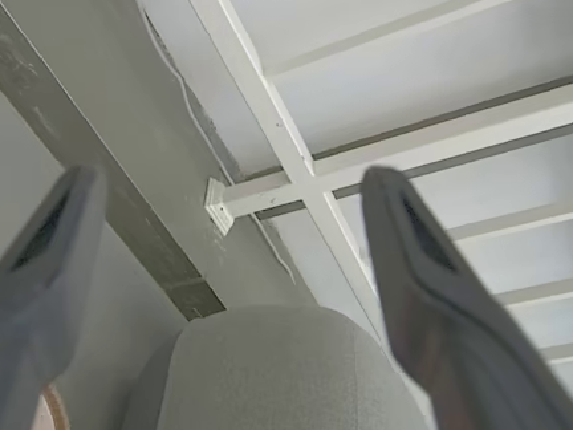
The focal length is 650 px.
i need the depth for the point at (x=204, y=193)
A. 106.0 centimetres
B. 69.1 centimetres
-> A.
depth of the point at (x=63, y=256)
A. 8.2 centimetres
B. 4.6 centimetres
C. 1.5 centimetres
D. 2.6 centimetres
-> A.
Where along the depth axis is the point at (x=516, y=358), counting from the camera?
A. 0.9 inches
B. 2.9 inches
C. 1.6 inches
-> B.
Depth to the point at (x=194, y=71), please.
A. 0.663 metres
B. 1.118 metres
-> B.
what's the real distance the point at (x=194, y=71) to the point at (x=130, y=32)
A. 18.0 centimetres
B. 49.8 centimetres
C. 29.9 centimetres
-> A.
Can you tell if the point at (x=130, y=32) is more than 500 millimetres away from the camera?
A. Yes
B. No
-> A.
